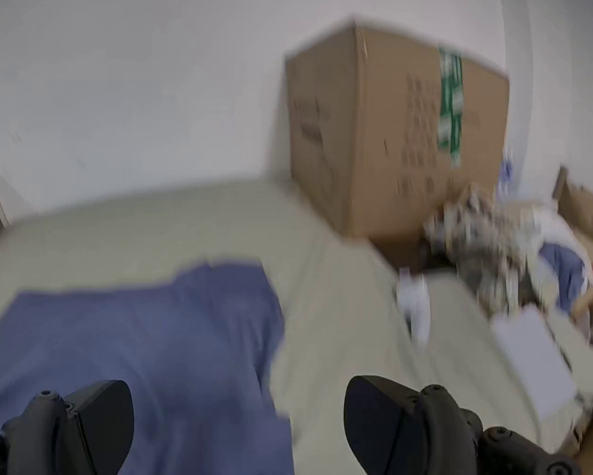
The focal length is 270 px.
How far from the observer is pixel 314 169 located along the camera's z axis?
32.34 inches

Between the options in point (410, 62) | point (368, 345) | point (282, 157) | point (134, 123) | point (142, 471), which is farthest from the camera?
point (282, 157)

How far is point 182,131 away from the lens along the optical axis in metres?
0.957

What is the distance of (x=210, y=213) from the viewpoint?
788 mm

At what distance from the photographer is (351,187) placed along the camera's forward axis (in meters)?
0.597

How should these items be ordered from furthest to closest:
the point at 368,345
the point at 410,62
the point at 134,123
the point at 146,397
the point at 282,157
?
the point at 282,157, the point at 134,123, the point at 410,62, the point at 368,345, the point at 146,397

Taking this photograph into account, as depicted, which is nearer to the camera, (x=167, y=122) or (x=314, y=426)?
(x=314, y=426)

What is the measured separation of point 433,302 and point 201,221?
629mm

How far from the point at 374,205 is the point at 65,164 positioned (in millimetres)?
1229

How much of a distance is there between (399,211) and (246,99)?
0.733 metres

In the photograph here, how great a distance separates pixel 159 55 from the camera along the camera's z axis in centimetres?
78.1

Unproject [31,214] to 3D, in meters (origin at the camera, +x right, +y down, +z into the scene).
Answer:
(-1.295, -0.155, 0.859)

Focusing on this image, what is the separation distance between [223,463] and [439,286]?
1.693 feet

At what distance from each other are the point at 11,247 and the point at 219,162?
92.5 cm

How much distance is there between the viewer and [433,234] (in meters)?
0.593

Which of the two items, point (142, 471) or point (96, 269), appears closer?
point (142, 471)

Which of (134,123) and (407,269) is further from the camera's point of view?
(134,123)

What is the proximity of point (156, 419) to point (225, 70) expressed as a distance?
1.103m

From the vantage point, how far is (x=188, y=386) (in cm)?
30.2

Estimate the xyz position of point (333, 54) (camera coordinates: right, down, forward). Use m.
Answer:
(0.107, -0.428, 0.537)

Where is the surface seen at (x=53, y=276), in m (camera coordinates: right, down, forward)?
(-0.602, 0.088, 0.467)

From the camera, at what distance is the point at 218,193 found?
0.955 m

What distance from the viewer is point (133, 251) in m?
0.582
